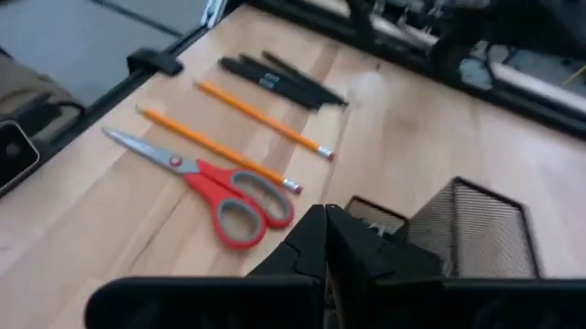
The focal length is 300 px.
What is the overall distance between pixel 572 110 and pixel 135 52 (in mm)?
722

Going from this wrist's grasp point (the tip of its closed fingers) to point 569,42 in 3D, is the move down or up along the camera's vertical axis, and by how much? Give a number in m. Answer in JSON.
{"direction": "up", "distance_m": 0.104}

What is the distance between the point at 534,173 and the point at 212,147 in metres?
0.43

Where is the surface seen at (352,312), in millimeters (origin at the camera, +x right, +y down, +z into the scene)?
(14, 35, 71)

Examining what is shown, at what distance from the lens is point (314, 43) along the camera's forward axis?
48.3cm

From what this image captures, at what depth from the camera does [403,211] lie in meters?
0.30

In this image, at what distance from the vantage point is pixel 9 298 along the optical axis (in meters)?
0.18

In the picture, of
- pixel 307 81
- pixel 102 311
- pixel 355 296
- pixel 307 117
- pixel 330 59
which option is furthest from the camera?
pixel 330 59

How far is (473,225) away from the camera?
0.686 ft

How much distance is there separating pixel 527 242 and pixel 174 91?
1.134 feet

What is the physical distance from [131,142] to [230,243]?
0.452 ft

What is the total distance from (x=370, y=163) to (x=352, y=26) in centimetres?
29.2

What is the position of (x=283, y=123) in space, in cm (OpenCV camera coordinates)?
(-1.4, -4.9, 34.3)

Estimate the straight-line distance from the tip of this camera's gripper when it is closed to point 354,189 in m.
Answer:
0.20

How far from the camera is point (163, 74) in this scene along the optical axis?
1.135 ft

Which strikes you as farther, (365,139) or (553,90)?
(553,90)

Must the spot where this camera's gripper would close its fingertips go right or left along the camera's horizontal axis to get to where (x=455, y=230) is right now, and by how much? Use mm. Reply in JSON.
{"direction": "right", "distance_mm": 88}

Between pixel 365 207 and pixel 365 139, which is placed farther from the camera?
pixel 365 139

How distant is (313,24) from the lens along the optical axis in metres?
0.50

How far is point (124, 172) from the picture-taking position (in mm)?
255

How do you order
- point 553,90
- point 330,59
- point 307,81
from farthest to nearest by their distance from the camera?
1. point 553,90
2. point 330,59
3. point 307,81

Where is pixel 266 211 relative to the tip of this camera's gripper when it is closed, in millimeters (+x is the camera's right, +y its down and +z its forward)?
(-35, 21, 150)

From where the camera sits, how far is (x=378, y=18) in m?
0.57

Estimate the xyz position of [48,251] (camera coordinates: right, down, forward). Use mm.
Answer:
(-171, 59, 203)

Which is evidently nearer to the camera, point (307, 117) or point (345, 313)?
point (345, 313)

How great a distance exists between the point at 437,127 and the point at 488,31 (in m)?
0.18

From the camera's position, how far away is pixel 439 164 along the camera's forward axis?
36.8 centimetres
